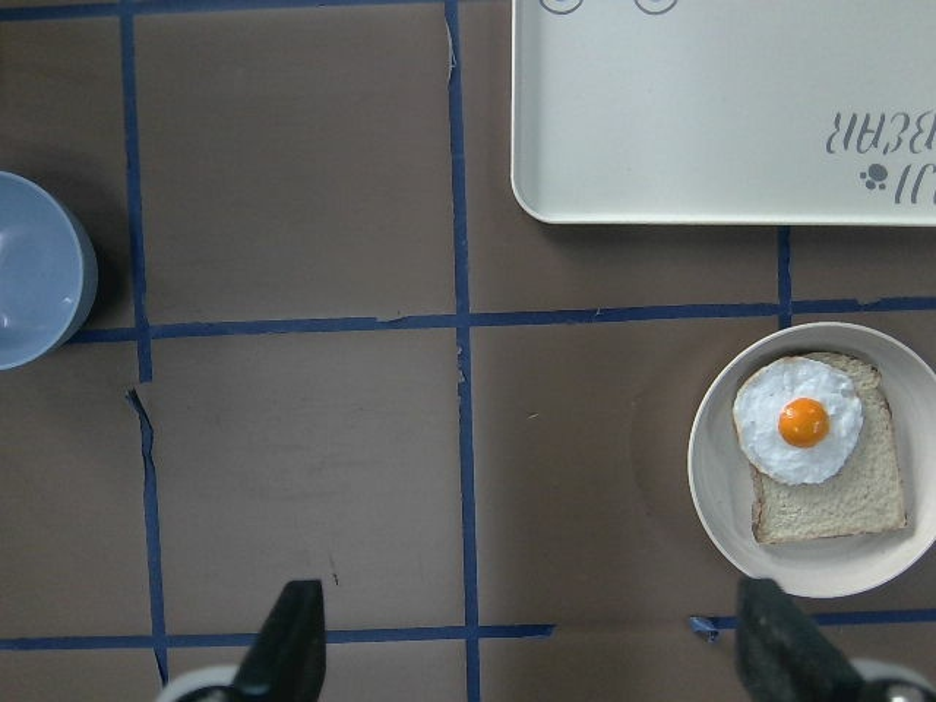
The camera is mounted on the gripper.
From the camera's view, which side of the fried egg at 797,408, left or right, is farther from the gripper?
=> right
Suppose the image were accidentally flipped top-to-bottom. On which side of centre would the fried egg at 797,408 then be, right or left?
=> right
